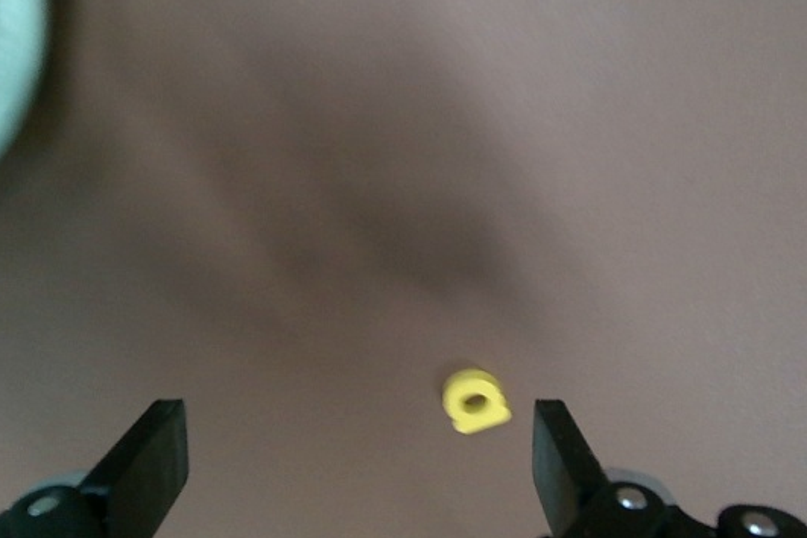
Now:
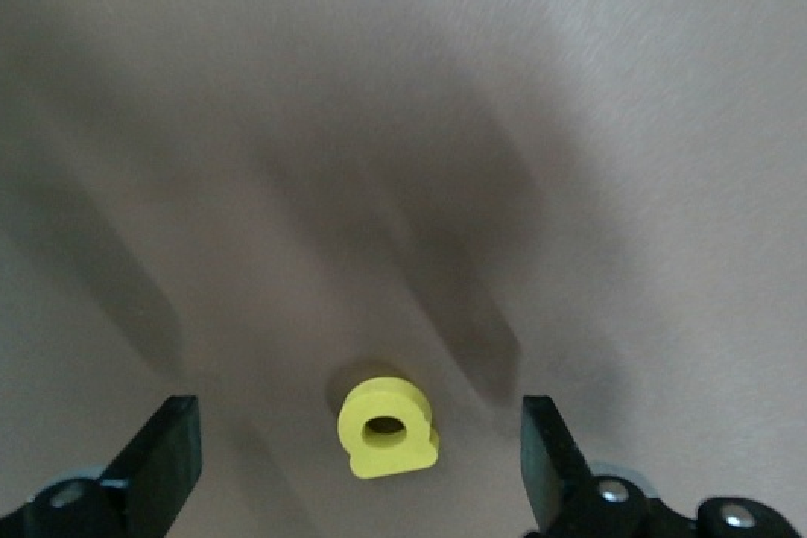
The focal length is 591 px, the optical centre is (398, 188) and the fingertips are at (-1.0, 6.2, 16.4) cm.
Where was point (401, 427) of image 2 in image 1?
[485, 399]
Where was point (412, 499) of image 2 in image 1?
[497, 442]
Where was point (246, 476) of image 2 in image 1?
[385, 439]
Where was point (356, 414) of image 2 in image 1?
[454, 394]
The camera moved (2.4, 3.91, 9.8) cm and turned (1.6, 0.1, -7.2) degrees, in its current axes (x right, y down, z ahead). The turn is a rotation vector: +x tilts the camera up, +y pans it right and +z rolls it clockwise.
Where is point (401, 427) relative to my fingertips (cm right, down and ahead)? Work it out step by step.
Same point in image 1: (485, 399)
Lens distortion: small
Corrected for the turn = (485, 399) rotated by (-1.6, -0.1, 7.2) degrees = (456, 427)
Shift in x = 456 - 401 = 55 px
Pixels from centre = 456 - 398 = 58 px
Depth = (focal length * move right - pixels from centre * move ahead) / shift = (591 * 2.4 - 58 * 9.8) / 55 = (1418.4 - 568.4) / 55 = 850 / 55 = 15.5 cm
Right of the camera = (x - centre x) * depth / focal length = (401 - 398) * 15.5 / 591 = 0.1 cm
Down from the camera = (y - centre y) * depth / focal length = (427 - 188) * 15.5 / 591 = 6.3 cm
Offset = (right, down, depth) - fingertips = (0.1, 6.3, 15.5) - (-1.0, 6.2, 16.4) = (1.1, 0.1, -0.9) cm
Would the fingertips close on that exact spot? yes
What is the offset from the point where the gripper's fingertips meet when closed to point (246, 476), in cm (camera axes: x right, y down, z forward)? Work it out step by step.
Same point in image 1: (385, 439)
Lens distortion: small
Corrected for the turn = (385, 439) rotated by (-1.6, -0.1, 7.2) degrees = (351, 455)
Shift in x = 351 - 246 = 105 px
Pixels from centre = 351 - 398 = -47 px
Depth = (focal length * move right - pixels from centre * move ahead) / shift = (591 * 2.4 - (-47) * 9.8) / 105 = (1418.4 - (-460.6)) / 105 = 1879 / 105 = 17.9 cm
Right of the camera = (x - centre x) * depth / focal length = (246 - 398) * 17.9 / 591 = -4.6 cm
Down from the camera = (y - centre y) * depth / focal length = (476 - 188) * 17.9 / 591 = 8.7 cm
Offset = (right, down, depth) - fingertips = (-4.6, 8.7, 17.9) - (-1.0, 6.2, 16.4) = (-3.6, 2.5, 1.5) cm
Would the fingertips close on that exact spot? no
